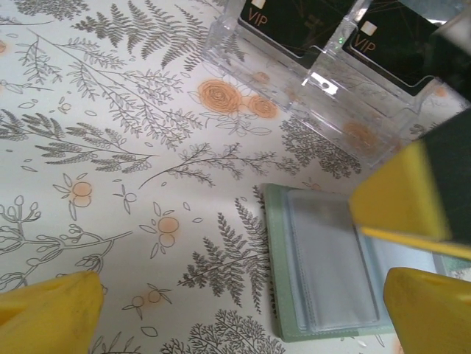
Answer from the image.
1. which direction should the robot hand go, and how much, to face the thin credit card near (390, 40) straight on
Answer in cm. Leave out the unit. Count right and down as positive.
[13.6, -7.1]
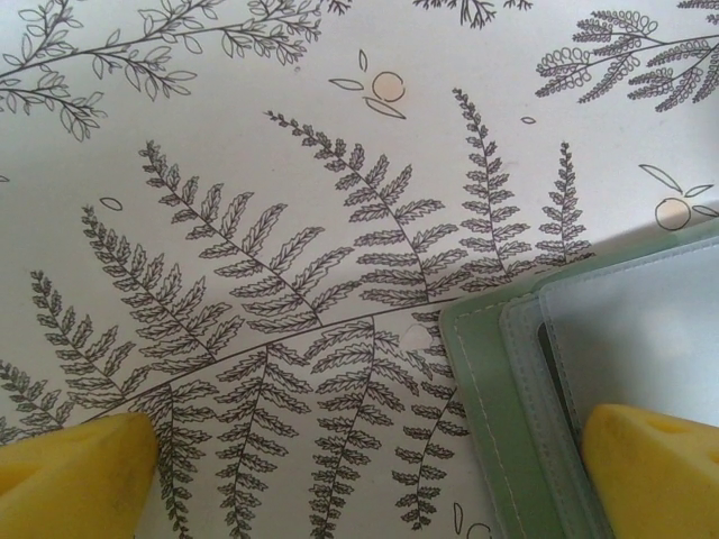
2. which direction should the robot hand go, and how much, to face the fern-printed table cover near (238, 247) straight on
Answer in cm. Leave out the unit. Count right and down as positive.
[-3.0, -3.3]
